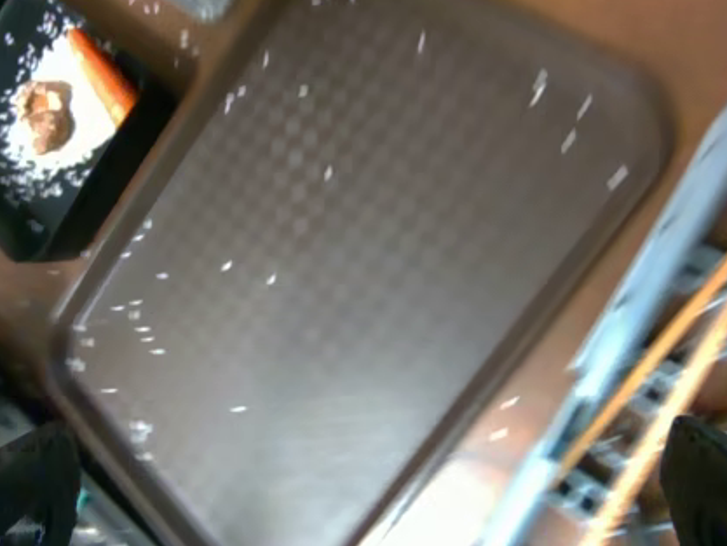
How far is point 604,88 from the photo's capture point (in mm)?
328

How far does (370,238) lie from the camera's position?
372 mm

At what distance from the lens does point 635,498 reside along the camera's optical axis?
286 millimetres

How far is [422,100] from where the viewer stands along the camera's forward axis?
1.215 ft

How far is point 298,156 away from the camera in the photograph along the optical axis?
0.400 metres

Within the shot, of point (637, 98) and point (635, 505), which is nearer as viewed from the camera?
point (635, 505)

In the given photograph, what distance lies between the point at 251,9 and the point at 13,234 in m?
0.278

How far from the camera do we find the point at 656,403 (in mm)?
286

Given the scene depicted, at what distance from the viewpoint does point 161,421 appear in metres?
0.416

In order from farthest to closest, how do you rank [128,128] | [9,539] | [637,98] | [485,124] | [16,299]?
[16,299] → [128,128] → [485,124] → [637,98] → [9,539]

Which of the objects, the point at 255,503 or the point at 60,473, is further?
the point at 255,503

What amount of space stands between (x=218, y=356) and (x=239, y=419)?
4.6 cm

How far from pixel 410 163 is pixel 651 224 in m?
0.149

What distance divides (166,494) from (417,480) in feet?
0.611

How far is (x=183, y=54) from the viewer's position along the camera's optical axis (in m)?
0.454

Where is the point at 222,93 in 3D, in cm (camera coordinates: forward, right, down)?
(43.1, -10.8, -13.7)

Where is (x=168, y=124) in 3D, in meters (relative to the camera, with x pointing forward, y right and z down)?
(0.448, -0.154, -0.118)

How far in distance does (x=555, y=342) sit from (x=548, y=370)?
0.054ft

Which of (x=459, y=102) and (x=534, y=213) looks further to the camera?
(x=459, y=102)

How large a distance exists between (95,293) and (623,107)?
40.3 cm

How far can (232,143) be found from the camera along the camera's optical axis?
1.386 ft

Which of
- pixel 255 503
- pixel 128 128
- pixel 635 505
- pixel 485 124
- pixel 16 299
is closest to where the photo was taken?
pixel 635 505

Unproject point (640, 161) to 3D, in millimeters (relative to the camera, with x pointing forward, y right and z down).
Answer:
(316, 158, -64)
